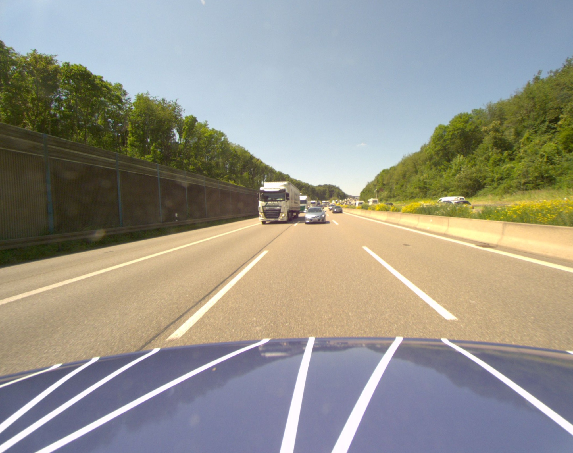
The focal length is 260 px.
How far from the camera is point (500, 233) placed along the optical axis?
7.85m

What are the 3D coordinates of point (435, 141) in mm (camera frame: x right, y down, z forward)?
(45027, -25520, 72162)

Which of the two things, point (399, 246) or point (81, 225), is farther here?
point (81, 225)

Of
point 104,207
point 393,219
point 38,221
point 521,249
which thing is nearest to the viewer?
point 521,249

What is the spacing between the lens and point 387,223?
65.8 ft

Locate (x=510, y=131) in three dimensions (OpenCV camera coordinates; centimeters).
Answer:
(4849, -2039, 4985)

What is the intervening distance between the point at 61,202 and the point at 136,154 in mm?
66720

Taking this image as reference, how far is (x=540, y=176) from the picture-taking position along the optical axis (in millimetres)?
34529

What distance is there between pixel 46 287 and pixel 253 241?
746 centimetres

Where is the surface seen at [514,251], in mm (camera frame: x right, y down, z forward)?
(6862, 740, 7166)

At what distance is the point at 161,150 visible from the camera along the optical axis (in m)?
76.6

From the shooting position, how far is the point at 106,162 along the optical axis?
1543 centimetres

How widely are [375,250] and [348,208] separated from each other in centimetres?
4332

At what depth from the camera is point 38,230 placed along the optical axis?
11905 millimetres

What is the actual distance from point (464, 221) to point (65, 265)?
14495 millimetres

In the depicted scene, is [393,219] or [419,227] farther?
[393,219]

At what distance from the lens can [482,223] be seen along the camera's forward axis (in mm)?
8837

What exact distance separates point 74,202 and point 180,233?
6522mm

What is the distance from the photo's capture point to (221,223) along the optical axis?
90.6ft

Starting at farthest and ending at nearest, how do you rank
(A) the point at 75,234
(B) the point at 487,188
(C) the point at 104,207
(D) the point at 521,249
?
(B) the point at 487,188
(C) the point at 104,207
(A) the point at 75,234
(D) the point at 521,249

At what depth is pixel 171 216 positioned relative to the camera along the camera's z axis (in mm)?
21540

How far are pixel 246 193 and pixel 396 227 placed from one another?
29923mm

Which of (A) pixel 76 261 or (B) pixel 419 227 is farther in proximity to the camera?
(B) pixel 419 227
